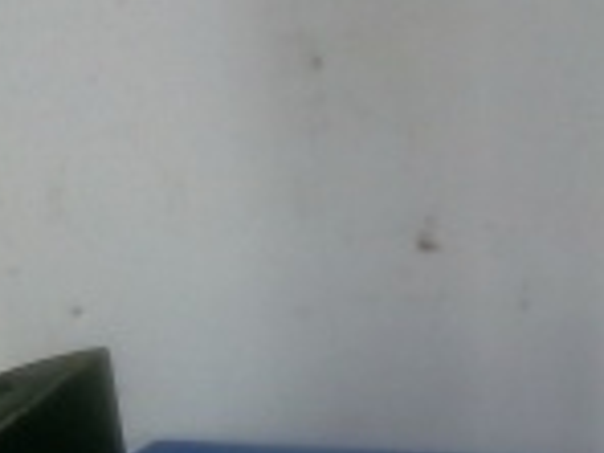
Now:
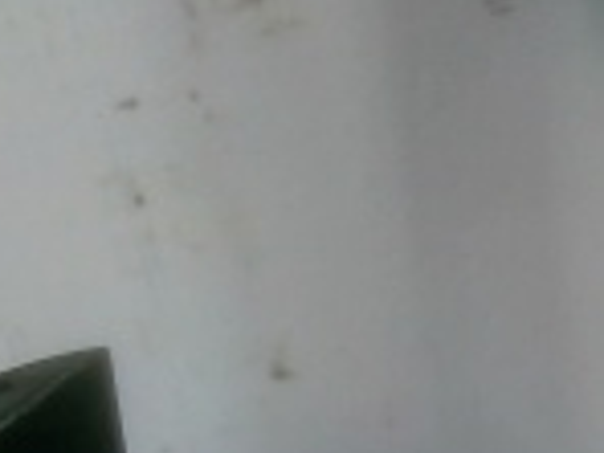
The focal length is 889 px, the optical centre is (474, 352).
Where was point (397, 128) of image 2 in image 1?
[577, 11]
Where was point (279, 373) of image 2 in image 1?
[425, 245]
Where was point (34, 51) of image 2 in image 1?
out of view
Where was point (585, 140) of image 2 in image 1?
out of view
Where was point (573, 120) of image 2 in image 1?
out of view
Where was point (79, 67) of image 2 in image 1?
out of view
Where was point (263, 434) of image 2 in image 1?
[400, 304]
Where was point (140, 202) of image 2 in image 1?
[318, 63]
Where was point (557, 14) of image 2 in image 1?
out of view
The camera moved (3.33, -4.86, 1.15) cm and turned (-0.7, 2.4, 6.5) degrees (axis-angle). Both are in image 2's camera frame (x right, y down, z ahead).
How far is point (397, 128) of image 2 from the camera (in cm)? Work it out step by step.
Same point in image 1: (577, 11)
Lens distortion: small
Without the rotation = (577, 11) rotated by (0.7, -2.4, -6.5) degrees = (500, -8)
Shift in y = -8 - 128 = -136 px
Pixels from centre = -8 - 352 = -360 px
Depth = (focal length * move down - pixels from centre * move ahead) / shift = (889 * (-4.86) - (-360) * 1.15) / (-136) = (-4320.54 - (-414)) / (-136) = -3906.54 / (-136) = 28.7 cm
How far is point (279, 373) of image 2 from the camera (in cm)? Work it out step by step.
Same point in image 1: (425, 245)
Lens distortion: small
Without the rotation = (425, 245) rotated by (0.7, -2.4, -6.5) degrees = (375, 242)
Shift in y = 242 - 373 = -131 px
Pixels from centre = 242 - 352 = -110 px
Depth = (focal length * move down - pixels from centre * move ahead) / shift = (889 * (-4.86) - (-110) * 1.15) / (-131) = (-4320.54 - (-126.5)) / (-131) = -4194.04 / (-131) = 32.0 cm
